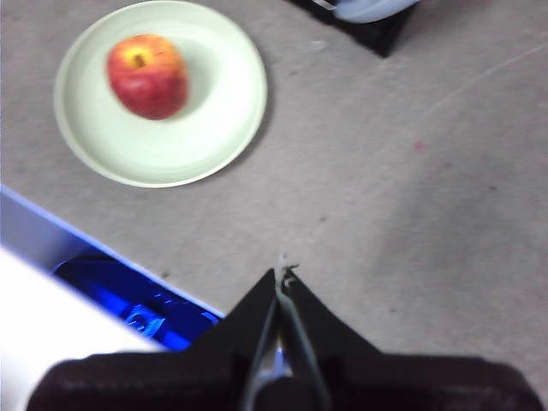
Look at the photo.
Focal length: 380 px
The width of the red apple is 7 centimeters.
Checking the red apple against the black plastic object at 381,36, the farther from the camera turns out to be the black plastic object.
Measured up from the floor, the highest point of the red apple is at 7 centimeters.
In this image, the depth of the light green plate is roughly 40 centimeters.
